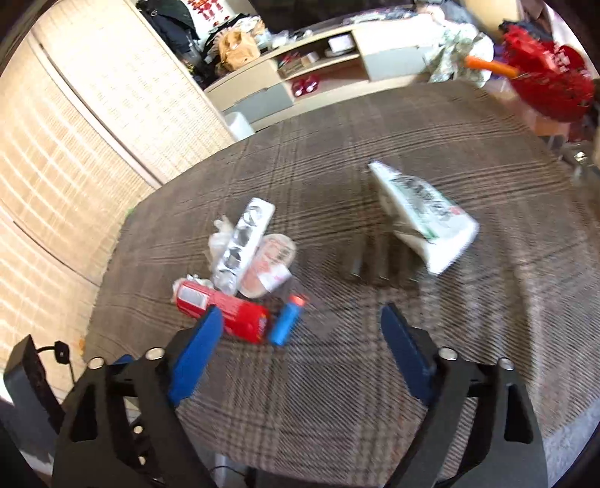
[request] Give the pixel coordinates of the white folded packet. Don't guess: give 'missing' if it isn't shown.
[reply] (427, 218)
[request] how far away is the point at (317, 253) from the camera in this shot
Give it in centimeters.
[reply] 22.0
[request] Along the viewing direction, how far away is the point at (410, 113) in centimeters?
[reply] 27.7
